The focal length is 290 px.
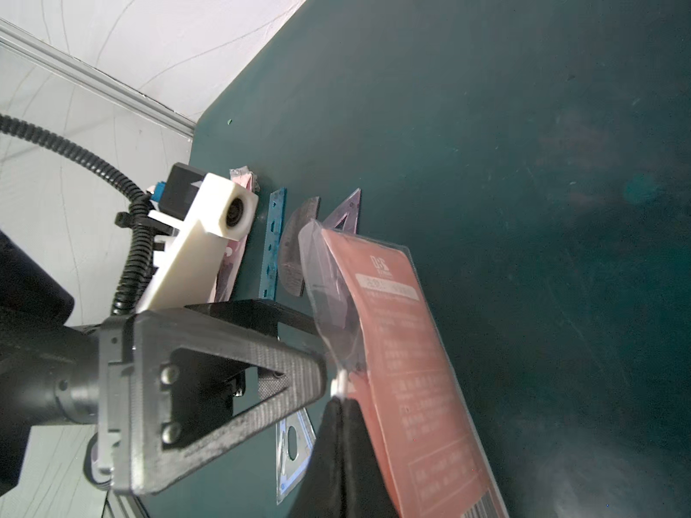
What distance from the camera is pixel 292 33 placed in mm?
446

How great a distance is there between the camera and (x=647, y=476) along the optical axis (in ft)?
0.40

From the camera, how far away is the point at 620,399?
0.13 m

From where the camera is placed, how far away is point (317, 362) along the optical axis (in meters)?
0.13

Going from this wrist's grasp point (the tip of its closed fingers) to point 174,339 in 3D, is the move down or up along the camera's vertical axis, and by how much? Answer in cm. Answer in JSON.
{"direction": "up", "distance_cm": 1.9}

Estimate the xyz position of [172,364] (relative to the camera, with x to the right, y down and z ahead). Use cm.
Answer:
(-7.1, 4.0, 11.6)

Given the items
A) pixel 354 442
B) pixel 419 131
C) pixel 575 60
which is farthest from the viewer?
pixel 419 131

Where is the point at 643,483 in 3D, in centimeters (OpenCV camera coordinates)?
(11.8, 8.3, 12.2)

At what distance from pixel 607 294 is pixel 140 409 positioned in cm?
20.8

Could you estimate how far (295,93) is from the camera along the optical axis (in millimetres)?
395

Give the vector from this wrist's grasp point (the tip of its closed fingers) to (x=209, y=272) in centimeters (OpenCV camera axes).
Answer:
(-7.2, -4.3, 6.3)

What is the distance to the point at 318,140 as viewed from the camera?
331 mm

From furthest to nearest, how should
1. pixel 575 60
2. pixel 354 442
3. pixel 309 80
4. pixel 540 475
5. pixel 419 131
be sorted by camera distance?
pixel 309 80 > pixel 419 131 > pixel 575 60 > pixel 540 475 > pixel 354 442

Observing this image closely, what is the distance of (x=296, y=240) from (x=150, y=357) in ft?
0.69

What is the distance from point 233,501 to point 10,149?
66.2 centimetres

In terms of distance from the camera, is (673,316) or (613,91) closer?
(673,316)

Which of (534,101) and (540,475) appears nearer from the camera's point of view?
(540,475)

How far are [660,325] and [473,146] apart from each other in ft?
0.43

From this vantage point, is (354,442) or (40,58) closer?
(354,442)

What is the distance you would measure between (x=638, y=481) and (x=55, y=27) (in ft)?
2.83

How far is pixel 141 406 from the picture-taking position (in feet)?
0.36

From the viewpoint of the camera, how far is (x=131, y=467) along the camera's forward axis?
0.11 metres

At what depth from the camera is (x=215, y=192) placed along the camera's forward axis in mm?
158

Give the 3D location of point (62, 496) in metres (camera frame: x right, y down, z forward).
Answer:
(-0.512, 0.399, 0.507)

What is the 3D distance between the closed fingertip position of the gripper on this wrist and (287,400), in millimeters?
35

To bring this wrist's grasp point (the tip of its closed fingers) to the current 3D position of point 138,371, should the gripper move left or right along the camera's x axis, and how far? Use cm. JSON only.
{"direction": "left", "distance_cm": 7.9}

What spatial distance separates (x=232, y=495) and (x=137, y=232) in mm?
274
